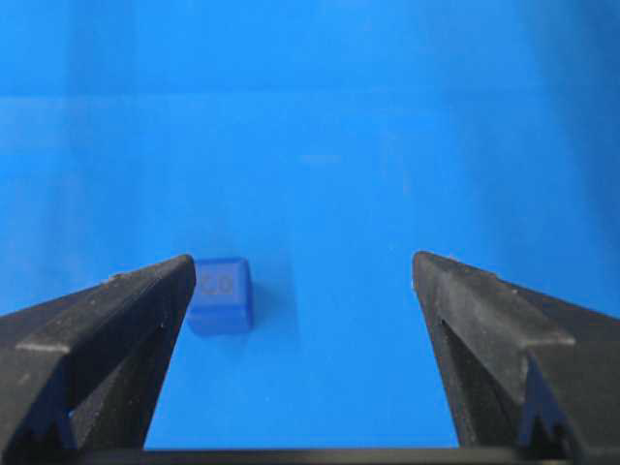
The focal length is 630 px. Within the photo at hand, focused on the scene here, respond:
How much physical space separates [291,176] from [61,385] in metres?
0.386

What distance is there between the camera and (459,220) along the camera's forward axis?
0.460 m

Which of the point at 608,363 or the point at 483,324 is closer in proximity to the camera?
the point at 608,363

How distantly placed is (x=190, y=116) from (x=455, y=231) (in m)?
0.220

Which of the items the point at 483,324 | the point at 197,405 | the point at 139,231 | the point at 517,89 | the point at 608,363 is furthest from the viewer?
the point at 517,89

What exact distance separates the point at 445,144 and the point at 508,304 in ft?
1.284

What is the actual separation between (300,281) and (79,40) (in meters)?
0.278

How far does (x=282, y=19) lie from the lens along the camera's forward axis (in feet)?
1.753

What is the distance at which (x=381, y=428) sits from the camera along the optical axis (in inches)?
15.62

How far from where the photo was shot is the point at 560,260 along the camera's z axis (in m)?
0.449

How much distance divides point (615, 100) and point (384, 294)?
257 millimetres

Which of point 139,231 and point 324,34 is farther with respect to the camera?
point 324,34

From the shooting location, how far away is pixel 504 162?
481 mm

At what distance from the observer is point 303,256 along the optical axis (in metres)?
0.444

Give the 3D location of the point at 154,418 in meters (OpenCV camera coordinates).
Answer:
(-0.095, 0.111, 0.395)

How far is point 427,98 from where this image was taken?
50.4cm

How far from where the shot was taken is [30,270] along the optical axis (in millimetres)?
433

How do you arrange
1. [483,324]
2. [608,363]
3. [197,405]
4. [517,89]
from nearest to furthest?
[608,363] → [483,324] → [197,405] → [517,89]

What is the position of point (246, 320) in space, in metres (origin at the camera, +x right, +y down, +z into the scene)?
(-0.038, 0.050, 0.399)

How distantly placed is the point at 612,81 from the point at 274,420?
382 millimetres

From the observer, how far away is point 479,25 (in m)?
0.536

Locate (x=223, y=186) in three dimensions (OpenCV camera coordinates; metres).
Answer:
(-0.061, -0.040, 0.466)
